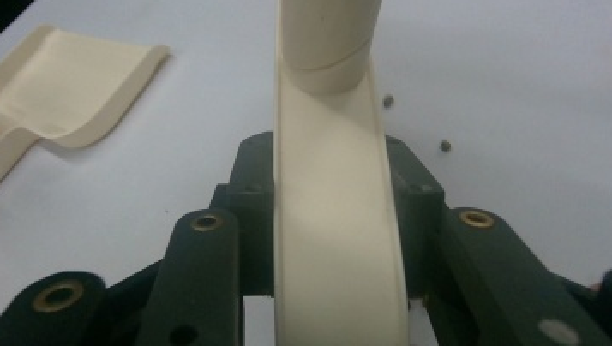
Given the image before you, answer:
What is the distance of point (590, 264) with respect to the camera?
139mm

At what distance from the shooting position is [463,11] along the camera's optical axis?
218mm

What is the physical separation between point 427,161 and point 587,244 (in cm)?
6.7

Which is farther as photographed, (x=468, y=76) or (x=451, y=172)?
(x=468, y=76)

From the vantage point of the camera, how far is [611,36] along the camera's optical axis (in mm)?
183

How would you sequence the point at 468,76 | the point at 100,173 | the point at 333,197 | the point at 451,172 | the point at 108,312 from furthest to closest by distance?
the point at 100,173, the point at 468,76, the point at 451,172, the point at 333,197, the point at 108,312

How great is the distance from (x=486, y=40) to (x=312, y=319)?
192 millimetres

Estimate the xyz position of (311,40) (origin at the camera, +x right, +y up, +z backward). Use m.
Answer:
(0.001, 0.029, -0.082)

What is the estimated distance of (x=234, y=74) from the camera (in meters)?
0.25

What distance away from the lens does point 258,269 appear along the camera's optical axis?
0.08m

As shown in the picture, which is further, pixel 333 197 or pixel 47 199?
pixel 47 199

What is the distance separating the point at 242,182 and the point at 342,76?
0.04 meters

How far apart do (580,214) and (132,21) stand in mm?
354

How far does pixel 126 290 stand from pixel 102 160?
21.3 centimetres

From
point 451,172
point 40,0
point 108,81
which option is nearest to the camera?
point 451,172

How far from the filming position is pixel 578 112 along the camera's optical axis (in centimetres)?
16.8

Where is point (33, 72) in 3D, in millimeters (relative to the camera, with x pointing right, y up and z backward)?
(-250, 92, -329)

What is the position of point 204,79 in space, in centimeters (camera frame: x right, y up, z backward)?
(-7.1, 6.5, -25.7)

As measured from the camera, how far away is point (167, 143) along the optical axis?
23.7 centimetres

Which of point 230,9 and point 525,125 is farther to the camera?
point 230,9

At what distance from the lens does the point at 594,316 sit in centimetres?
6.4

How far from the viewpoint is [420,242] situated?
82 millimetres
